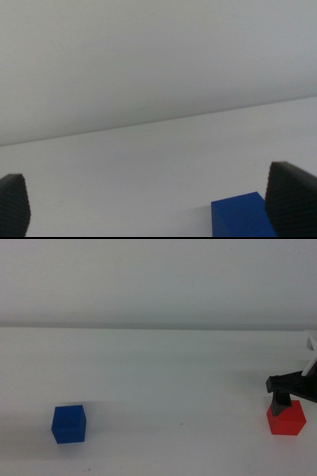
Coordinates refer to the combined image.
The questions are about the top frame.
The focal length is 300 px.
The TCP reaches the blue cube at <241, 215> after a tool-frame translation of 3.6 inches right, 4.6 inches down and 4.9 inches forward.
